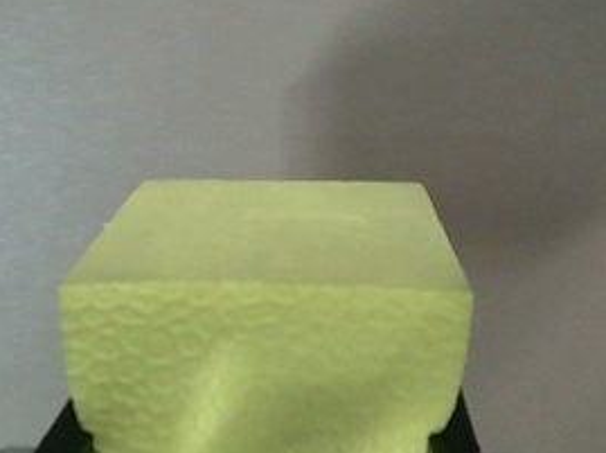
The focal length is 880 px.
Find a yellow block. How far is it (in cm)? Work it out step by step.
Position in the image: (266, 334)
Opposite edges: (77, 409), (451, 409)
Apparent size = 451 - 77 = 374 px
Physical size ≈ 5.4 cm
Depth = focal length · physical size / apparent size = 880 · 5.4 / 374 = 12.7 cm
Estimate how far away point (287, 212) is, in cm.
15.3
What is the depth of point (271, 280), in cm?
12.2
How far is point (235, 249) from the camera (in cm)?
13.4
